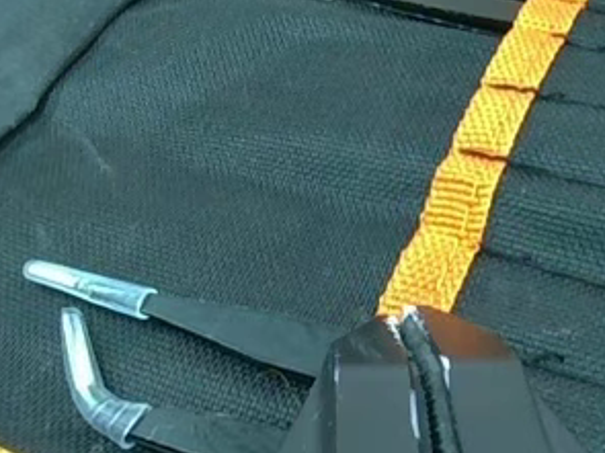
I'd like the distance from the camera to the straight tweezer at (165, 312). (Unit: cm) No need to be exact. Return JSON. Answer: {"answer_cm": 12}
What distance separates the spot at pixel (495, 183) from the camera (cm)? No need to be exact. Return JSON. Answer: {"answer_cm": 12}
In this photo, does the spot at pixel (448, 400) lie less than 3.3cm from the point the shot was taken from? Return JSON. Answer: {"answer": false}
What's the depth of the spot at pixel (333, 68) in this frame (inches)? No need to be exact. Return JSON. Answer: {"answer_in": 6}
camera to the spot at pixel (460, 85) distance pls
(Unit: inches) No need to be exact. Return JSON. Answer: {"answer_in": 6}
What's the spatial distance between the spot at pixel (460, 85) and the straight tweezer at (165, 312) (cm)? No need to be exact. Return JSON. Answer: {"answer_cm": 7}
